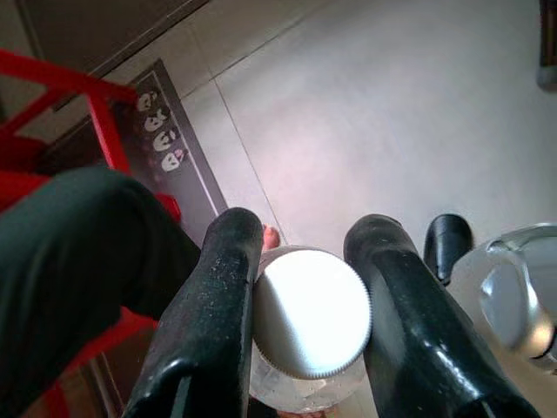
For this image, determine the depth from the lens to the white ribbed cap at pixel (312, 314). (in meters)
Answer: 0.074 meters.
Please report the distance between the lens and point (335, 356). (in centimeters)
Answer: 7.1 centimeters.
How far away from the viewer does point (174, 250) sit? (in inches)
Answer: 14.1 inches.
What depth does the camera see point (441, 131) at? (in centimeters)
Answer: 61.3 centimeters.
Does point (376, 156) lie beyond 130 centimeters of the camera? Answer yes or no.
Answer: No.
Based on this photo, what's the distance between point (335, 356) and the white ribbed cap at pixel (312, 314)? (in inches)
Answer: 0.4 inches.
